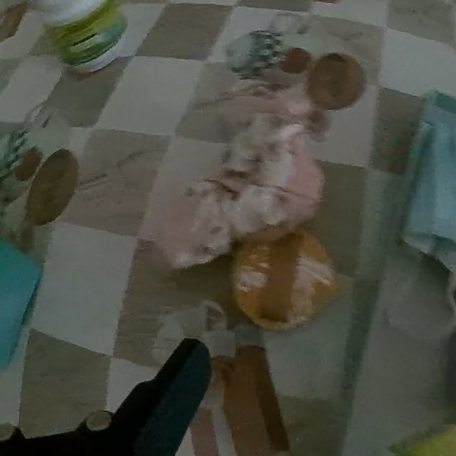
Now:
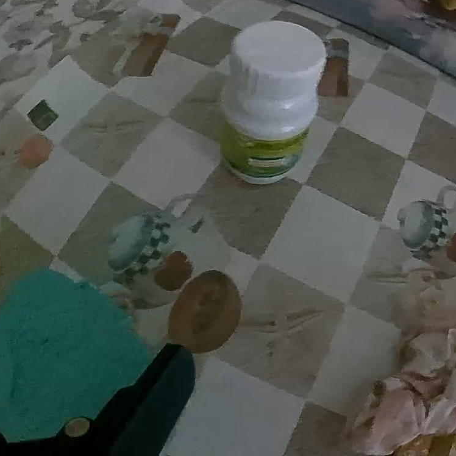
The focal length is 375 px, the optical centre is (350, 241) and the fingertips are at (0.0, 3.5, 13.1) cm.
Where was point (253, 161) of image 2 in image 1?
[74, 48]
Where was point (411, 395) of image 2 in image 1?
[218, 193]
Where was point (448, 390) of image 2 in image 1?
[259, 176]
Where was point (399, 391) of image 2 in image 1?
[206, 192]
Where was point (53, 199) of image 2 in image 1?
out of view
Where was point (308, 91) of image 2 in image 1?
out of view
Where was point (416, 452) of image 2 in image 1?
[252, 267]
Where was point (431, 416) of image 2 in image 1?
[240, 208]
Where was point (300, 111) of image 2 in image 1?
out of view
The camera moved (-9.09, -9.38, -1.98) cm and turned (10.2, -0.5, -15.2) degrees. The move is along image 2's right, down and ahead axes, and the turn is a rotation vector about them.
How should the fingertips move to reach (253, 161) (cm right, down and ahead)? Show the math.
Same point in image 1: (74, 48)
Lens distortion: too large to triangulate
Depth by eye ≈ 22.4 cm
Right of the camera ≈ -6.0 cm
Down from the camera ≈ -5.0 cm
From the fingertips = (right, down, depth) − fingertips = (-6.0, -5.0, 22.4) − (0.0, 3.5, 13.1) = (-6.0, -8.5, 9.3) cm
Would closing now pinch that exact spot? no
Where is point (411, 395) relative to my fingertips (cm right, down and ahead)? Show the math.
Same point in image 1: (218, 193)
Lens distortion: large, but it has little effect on this depth
With the camera's turn undone = (218, 193) rotated by (-10.2, 0.5, 15.2) degrees = (232, 227)
Shift in x = 232 − 411 = -179 px
Pixels from centre = 232 − 350 = -118 px
Depth = (focal length × move right − pixels from centre × move ahead) ÷ shift = (375 × (-9.09) − (-118) × (-1.98)) ÷ (-179) = (-3408.75 − 233.64) ÷ (-179) = -3642.39 ÷ (-179) = 20.3 cm
Right of the camera ≈ 3.6 cm
Down from the camera ≈ 9.0 cm
From the fingertips = (right, down, depth) − fingertips = (3.6, 9.0, 20.3) − (0.0, 3.5, 13.1) = (3.6, 5.5, 7.2) cm
Would closing now pinch that exact spot? no
